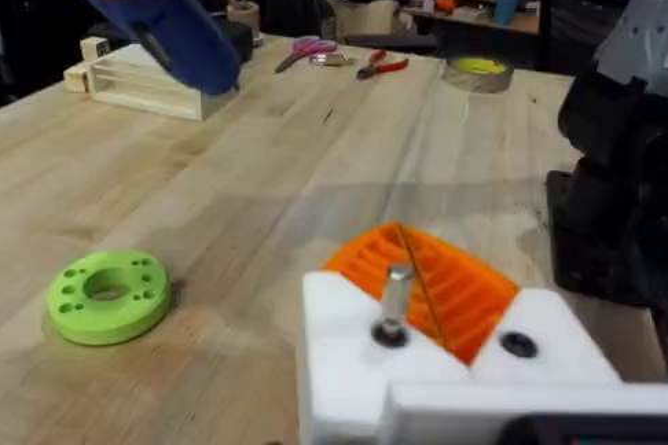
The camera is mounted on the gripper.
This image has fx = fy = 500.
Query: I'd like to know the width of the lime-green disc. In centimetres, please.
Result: approximately 8.6 centimetres
